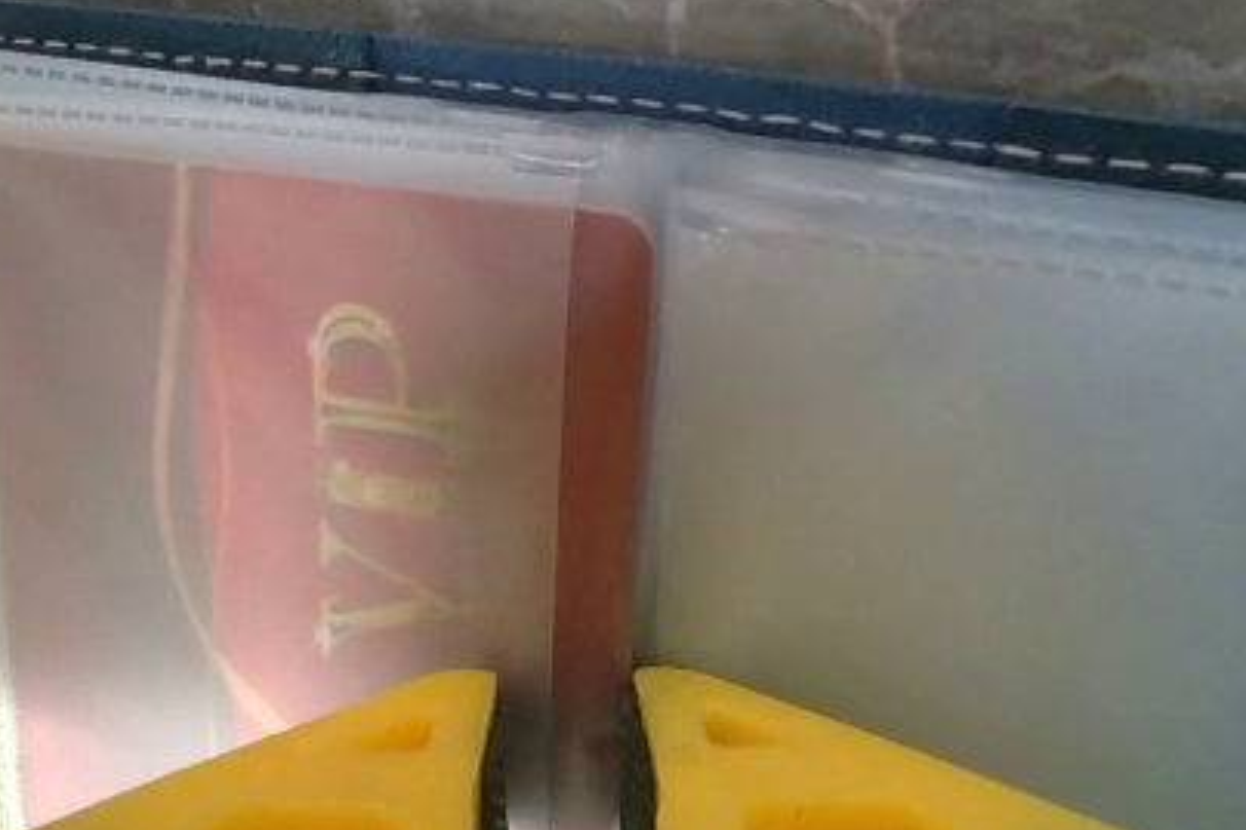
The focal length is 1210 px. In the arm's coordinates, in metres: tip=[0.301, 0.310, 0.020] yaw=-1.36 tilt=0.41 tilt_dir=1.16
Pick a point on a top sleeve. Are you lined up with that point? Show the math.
Top sleeve: pixel (131, 134)
Going straight down, the gripper lands at: (575, 721)
Offset right in the picture: about -0.035 m
Offset up in the picture: about 0.044 m
Picture right, in the arm's axes = (cos(yaw), sin(yaw)) = (cos(-1.36), sin(-1.36)) = (0.209, -0.978)
Picture up, in the arm's axes = (-sin(yaw), cos(yaw)) = (0.978, 0.209)
Move = offset right * picture right + offset up * picture up = -0.035 * (0.209, -0.978) + 0.044 * (0.978, 0.209) = (0.036, 0.043) m
New position = tip + move = (0.301, 0.310) + (0.036, 0.043) = (0.337, 0.353) m
Length of the move = sqrt(0.036^2 + 0.043^2) = 0.056 m
Lined up (within 0.02 m)? 0.056 >= 0.02, so no
